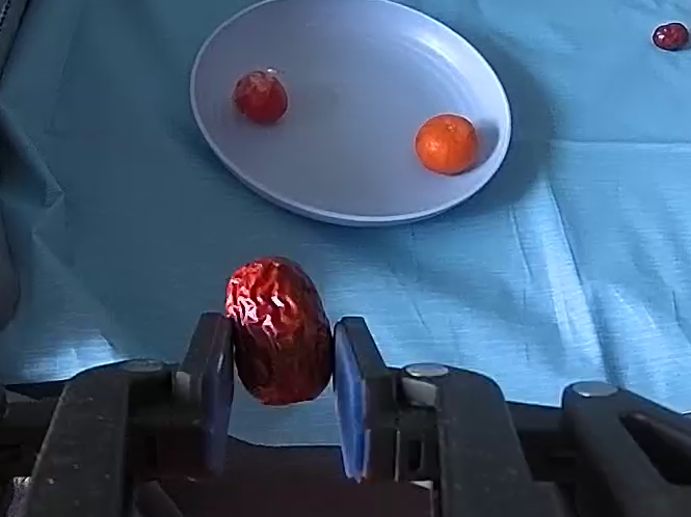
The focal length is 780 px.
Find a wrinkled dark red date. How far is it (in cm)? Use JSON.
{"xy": [283, 342], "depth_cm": 14.3}
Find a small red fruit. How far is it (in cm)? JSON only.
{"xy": [259, 93], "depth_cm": 46.1}
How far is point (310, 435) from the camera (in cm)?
35.2
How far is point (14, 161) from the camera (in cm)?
42.7
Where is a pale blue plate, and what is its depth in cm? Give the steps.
Position in the image: (363, 65)
Edge pixels: (191, 74), (508, 144)
Size in the image = sqrt((508 - 191)^2 + (144 - 74)^2) = 325 px
True size: about 19.9 cm
Distance from the camera = focal length * true size / size in the image = 780 * 19.9 / 325 = 47.8 cm
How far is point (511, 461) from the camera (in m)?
0.08
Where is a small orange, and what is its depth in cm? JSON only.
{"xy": [444, 144], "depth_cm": 44.8}
